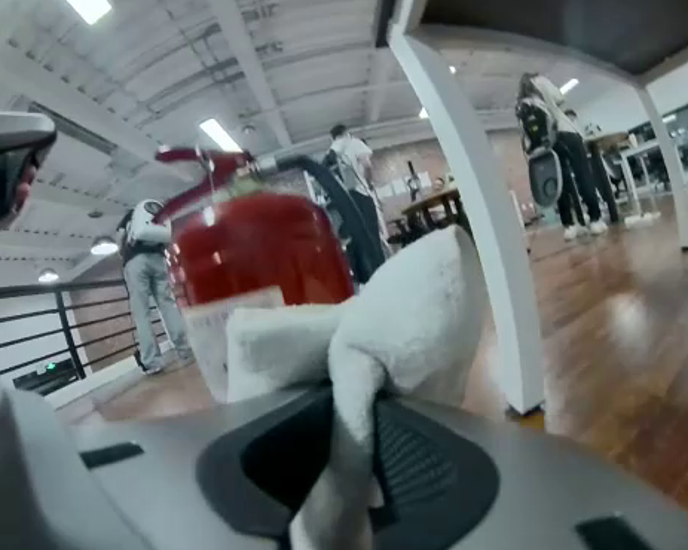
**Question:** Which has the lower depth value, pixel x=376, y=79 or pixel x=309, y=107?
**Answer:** pixel x=376, y=79

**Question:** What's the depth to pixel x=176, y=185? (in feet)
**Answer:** 12.2

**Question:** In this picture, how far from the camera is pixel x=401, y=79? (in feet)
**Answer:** 9.5

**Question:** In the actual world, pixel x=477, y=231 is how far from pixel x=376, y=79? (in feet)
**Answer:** 11.6

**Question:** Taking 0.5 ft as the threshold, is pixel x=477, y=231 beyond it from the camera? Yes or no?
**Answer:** Yes

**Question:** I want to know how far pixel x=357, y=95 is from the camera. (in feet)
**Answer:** 10.3

